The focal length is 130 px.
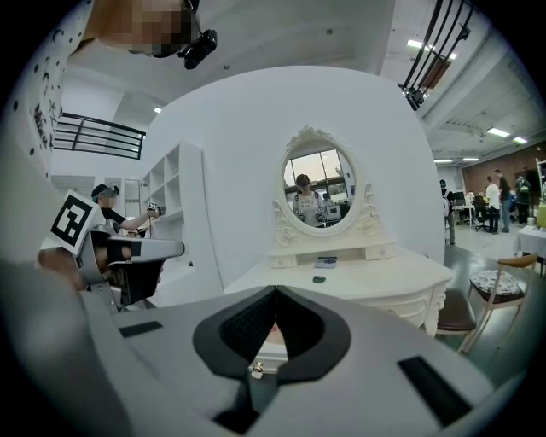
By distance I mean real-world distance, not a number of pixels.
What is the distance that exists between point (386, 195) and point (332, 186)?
1.103 feet

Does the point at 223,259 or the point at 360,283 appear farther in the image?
the point at 223,259

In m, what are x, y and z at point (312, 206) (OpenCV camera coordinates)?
(0.245, -0.093, 0.808)

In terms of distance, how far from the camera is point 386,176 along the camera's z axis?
2.004ft

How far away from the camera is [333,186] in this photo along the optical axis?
75.8cm

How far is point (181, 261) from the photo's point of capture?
4.033 feet

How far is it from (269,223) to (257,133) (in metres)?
0.712

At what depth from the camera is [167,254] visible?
6.30 inches

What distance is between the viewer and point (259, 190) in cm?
92.5

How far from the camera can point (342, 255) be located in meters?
0.705

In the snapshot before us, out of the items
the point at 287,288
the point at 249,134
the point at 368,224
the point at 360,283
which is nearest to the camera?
the point at 287,288

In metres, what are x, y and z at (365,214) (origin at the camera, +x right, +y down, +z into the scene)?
(0.531, -0.040, 0.662)

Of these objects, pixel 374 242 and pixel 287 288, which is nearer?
pixel 287 288

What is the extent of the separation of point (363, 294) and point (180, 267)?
1374 mm

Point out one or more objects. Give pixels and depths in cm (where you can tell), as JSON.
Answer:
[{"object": "small blue-and-white box", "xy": [325, 263], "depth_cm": 66.7}, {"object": "dark green round compact", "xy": [319, 279], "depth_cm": 51.0}, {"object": "oval mirror", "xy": [317, 188]}]

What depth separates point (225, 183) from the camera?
40.81 inches

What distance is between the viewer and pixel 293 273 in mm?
644

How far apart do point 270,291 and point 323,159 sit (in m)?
0.871
